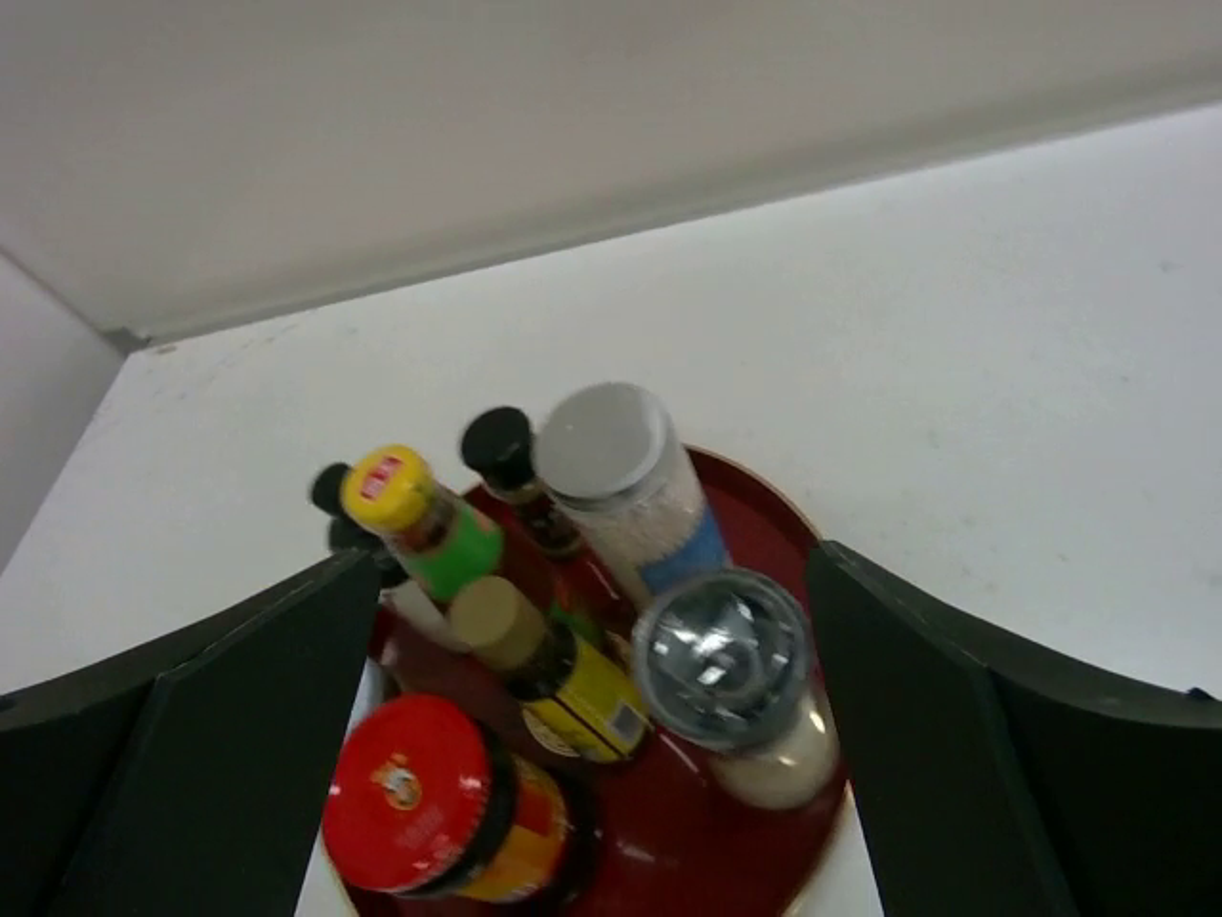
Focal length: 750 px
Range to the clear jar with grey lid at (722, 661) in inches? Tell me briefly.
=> Somewhere near 10.1 inches.
